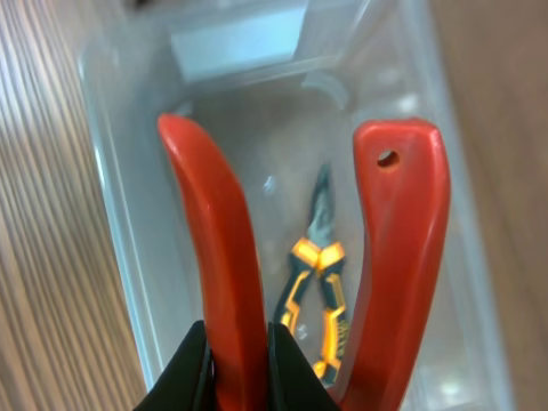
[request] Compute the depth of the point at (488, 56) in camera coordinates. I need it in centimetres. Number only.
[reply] 30.4
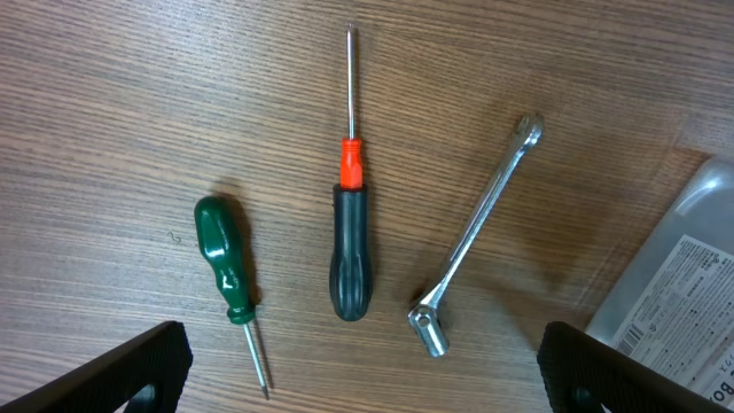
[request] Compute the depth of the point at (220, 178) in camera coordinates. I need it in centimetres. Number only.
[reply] 19.1
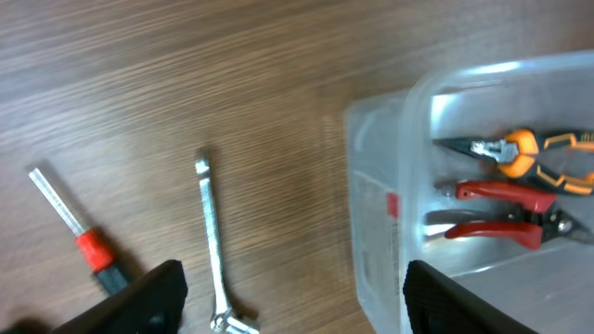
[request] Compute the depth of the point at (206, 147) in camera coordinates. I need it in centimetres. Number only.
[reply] 19.5
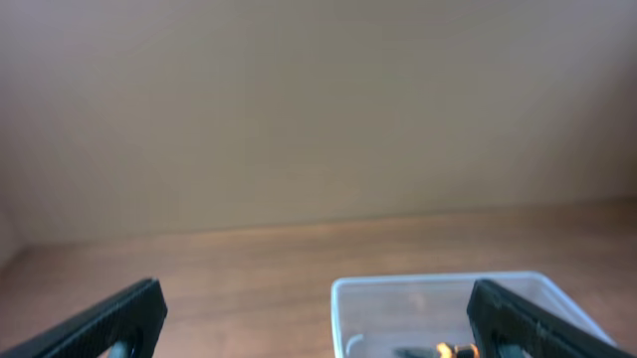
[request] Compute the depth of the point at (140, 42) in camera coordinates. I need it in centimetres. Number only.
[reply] 54.5
